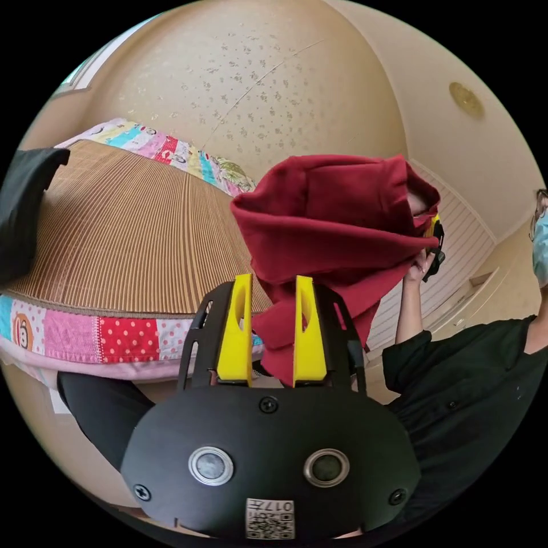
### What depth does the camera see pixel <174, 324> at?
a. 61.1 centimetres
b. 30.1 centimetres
b.

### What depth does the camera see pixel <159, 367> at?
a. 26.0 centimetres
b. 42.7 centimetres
a.

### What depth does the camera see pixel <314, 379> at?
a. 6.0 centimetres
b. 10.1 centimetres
a.

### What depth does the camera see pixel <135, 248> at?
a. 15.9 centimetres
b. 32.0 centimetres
b.

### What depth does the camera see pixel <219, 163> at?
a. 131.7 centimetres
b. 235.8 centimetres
a.

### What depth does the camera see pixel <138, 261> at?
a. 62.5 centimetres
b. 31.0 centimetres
b.

